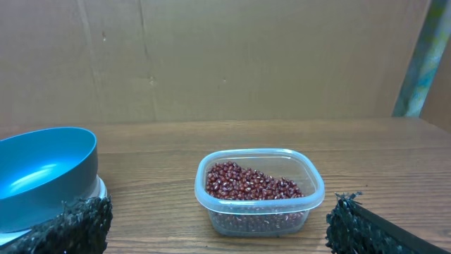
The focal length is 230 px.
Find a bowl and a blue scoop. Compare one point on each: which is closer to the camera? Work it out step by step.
Bowl: pixel (242, 218), depth ≈ 27.0 cm
Blue scoop: pixel (49, 155), depth ≈ 36.2 cm
Depths: 27.0 < 36.2
Closer to the camera: bowl
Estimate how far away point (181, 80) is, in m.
0.59
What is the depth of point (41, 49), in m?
0.56
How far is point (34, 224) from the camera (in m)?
0.26
